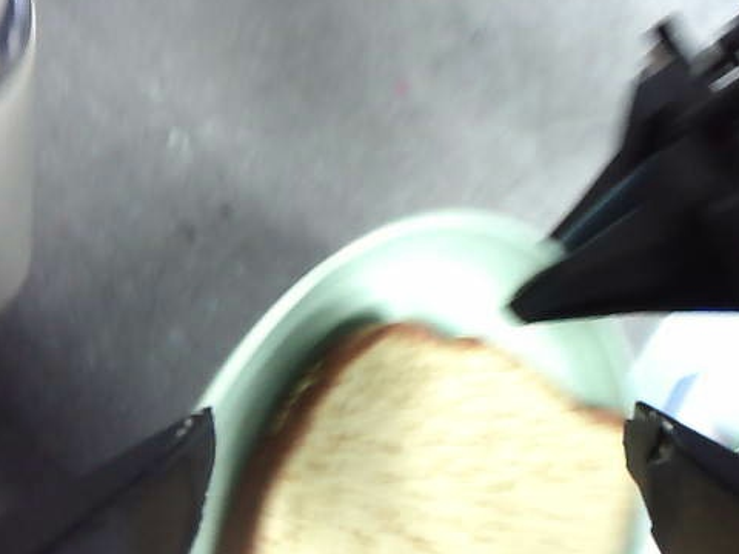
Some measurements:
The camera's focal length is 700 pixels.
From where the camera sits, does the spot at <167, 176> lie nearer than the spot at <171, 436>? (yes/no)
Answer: no
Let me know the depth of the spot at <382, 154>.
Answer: Depth: 17.4 inches.
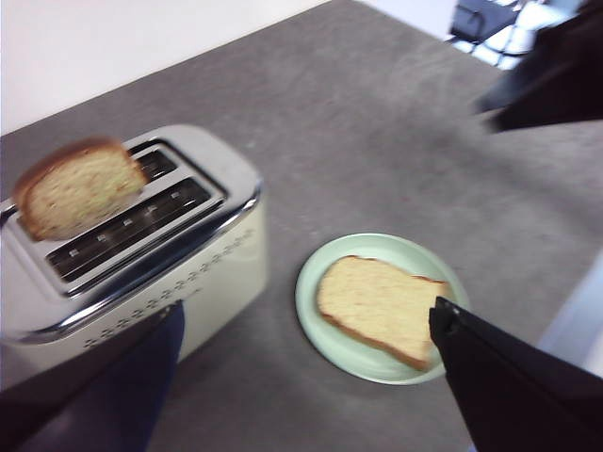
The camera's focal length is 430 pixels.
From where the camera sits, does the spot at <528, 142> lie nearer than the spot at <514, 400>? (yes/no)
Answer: no
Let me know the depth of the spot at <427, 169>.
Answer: Depth: 27.4 inches.
